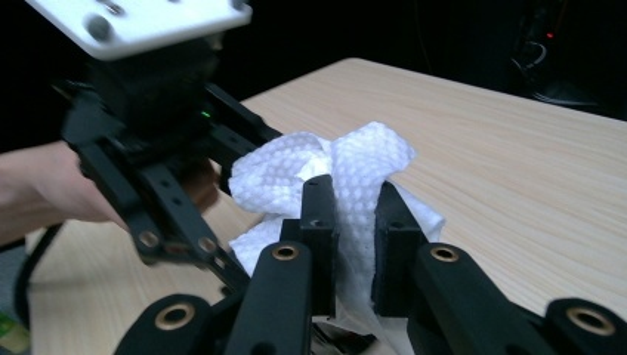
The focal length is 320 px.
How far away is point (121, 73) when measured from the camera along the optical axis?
0.371 feet

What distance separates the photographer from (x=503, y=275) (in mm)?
242

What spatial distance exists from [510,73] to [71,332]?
181.3 cm

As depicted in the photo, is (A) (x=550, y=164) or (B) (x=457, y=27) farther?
(B) (x=457, y=27)

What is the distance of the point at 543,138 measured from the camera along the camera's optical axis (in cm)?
37.1

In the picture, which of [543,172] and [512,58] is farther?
[512,58]

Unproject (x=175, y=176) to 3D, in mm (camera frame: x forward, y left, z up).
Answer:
(157, 68, 0)

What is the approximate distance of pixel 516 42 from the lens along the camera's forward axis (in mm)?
1394

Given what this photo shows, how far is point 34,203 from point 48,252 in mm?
173

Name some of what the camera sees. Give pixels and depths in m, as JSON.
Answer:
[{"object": "wipe", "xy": [361, 178], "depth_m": 0.089}]

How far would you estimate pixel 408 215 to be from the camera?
7.9 cm

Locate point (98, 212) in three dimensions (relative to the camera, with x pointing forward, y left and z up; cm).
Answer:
(17.3, 11.7, -1.9)

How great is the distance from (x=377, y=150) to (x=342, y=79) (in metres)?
0.543

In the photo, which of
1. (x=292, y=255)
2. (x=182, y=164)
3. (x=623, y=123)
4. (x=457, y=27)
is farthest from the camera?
(x=457, y=27)

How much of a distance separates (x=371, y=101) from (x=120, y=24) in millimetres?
433

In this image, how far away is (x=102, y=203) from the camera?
0.162 metres

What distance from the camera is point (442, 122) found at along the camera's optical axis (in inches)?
16.95

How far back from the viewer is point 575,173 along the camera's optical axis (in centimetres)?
31.9
